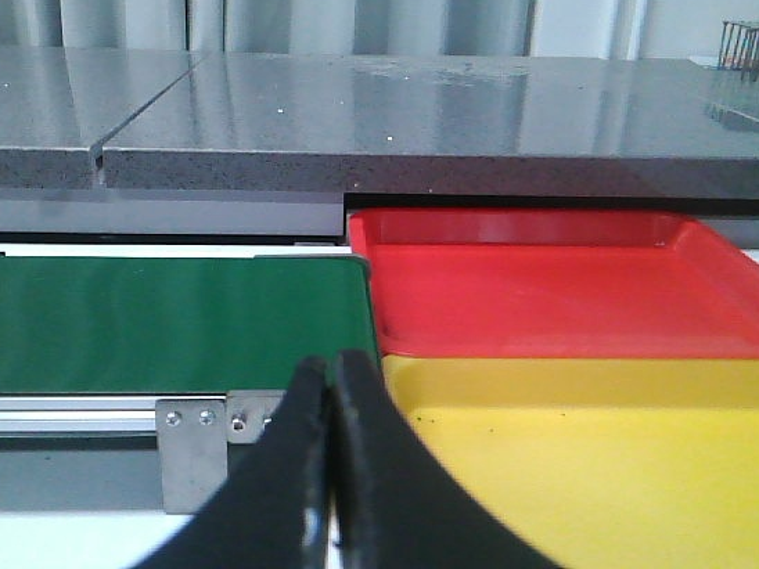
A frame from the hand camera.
Aiming the tool tip at the yellow tray at (632, 464) without moving forward requires 162 mm right and 187 mm down.
The axial distance from the jaws to the yellow tray at (632, 464) is 210 mm.
